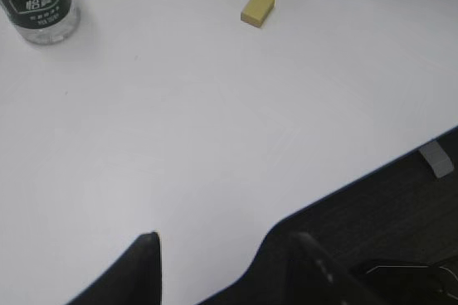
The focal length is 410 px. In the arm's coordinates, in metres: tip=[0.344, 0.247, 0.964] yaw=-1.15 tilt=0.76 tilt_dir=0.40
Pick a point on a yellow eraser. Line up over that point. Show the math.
Yellow eraser: pixel (260, 4)
Spot straight below the gripper: (213, 302)
Error right in the image ≈ 0.041 m
Error up in the image ≈ 0.264 m
Image right, in the arm's axes = (cos(yaw), sin(yaw)) = (cos(-1.15), sin(-1.15)) = (0.408, -0.913)
Image up, in the arm's axes = (-sin(yaw), cos(yaw)) = (0.913, 0.408)
Move = error right * image right + error up * image up = 0.041 * (0.408, -0.913) + 0.264 * (0.913, 0.408) = (0.258, 0.070) m
New position = tip + move = (0.344, 0.247) + (0.258, 0.070) = (0.602, 0.317) m
Distance to move = sqrt(0.258^2 + 0.070^2) = 0.267 m
Lined up already (within 0.02 m)? 0.267 >= 0.02, so no
